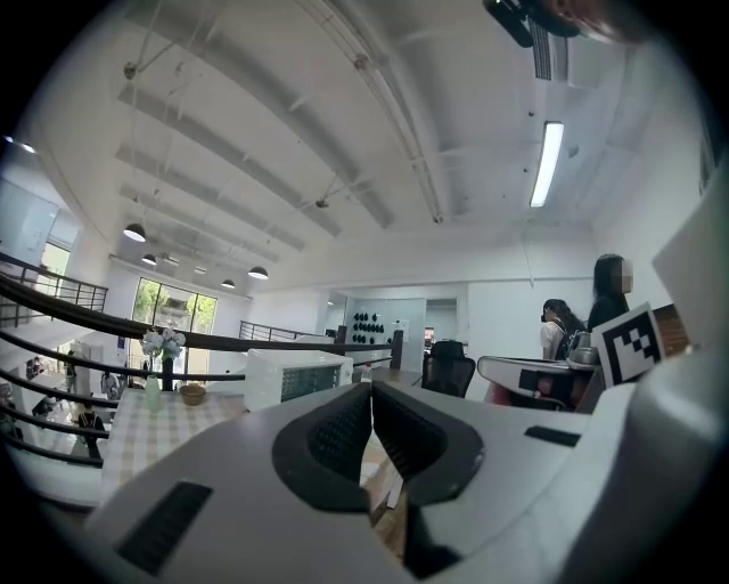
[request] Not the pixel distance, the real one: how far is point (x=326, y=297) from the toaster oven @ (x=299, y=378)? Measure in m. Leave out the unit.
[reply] 3.974
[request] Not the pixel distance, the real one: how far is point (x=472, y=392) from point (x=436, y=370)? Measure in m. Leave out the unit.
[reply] 1.930
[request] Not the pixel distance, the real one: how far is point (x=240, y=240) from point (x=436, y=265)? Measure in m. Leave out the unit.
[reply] 5.411
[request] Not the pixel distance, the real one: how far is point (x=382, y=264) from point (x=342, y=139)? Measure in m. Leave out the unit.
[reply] 2.334
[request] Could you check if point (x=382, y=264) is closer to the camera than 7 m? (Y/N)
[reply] Y
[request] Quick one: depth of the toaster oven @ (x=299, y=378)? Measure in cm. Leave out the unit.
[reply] 80.5
